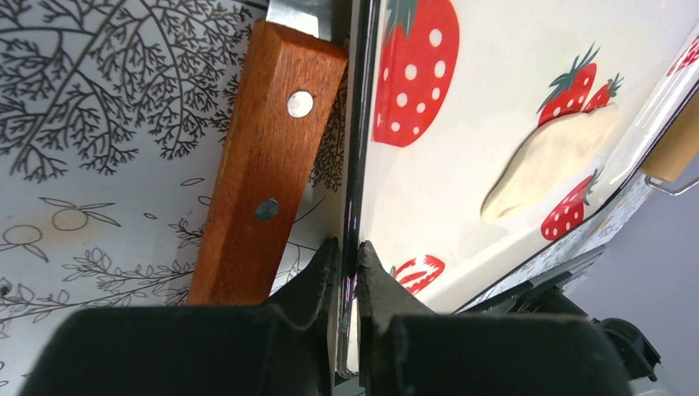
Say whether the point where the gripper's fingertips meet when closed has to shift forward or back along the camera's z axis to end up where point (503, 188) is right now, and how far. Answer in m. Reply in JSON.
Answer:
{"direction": "forward", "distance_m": 0.063}

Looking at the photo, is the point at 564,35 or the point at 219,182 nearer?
the point at 219,182

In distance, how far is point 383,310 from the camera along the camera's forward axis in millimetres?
75

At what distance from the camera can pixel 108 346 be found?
0.032m

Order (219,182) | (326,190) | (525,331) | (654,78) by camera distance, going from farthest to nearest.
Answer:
(654,78)
(326,190)
(219,182)
(525,331)

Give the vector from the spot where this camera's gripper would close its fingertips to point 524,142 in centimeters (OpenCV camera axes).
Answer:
(10.0, -5.2, 5.0)

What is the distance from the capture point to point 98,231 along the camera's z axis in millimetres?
89

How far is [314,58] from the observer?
0.261ft

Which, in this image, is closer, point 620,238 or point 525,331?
point 525,331

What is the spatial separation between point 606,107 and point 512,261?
0.153 m

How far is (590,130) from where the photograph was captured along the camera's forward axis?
0.250 meters

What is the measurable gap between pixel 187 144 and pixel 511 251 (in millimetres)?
295

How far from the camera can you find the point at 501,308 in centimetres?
43.7

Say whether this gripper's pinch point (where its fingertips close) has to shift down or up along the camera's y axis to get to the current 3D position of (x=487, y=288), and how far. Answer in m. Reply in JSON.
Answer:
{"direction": "down", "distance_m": 0.064}

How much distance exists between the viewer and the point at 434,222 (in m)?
0.190

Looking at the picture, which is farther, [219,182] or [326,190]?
[326,190]

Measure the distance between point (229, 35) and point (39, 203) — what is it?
2.21 inches

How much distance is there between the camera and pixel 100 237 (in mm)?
90

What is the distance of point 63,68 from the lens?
0.217 ft

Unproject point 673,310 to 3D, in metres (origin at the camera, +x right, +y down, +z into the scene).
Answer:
(0.616, 0.209, 0.672)

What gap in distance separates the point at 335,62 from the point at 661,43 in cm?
27.0

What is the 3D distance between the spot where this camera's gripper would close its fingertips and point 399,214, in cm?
3.1

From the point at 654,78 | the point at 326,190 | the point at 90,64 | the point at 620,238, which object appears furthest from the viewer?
the point at 620,238

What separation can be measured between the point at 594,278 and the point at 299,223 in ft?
2.817

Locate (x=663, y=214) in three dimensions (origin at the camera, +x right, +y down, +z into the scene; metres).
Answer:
(0.595, 0.025, 0.667)

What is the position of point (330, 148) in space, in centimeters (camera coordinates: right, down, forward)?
(-0.7, -1.8, 11.8)

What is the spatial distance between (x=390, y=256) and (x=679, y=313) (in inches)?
31.24
